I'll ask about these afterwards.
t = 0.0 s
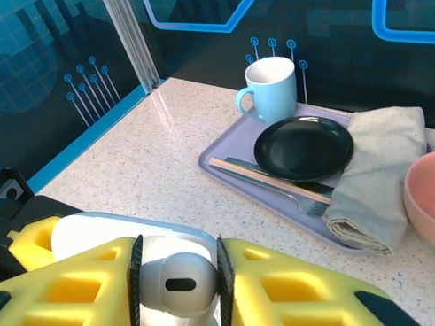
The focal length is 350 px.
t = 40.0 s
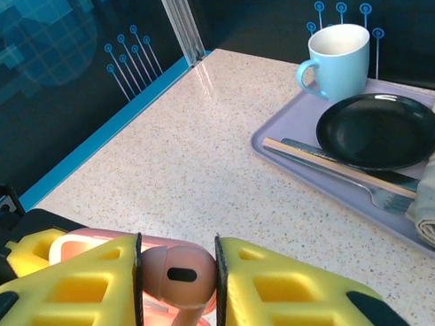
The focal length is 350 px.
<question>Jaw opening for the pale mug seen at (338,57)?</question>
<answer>around 9.4 centimeters</answer>
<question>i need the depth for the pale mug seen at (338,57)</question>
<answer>around 48.5 centimeters</answer>
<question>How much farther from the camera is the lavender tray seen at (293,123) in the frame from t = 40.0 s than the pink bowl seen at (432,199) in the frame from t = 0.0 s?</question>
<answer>14.7 centimeters</answer>
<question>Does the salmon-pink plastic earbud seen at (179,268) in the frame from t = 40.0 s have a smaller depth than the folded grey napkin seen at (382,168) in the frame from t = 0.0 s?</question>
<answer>yes</answer>
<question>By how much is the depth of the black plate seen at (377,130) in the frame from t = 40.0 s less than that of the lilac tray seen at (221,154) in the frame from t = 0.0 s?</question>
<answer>13.8 centimeters</answer>
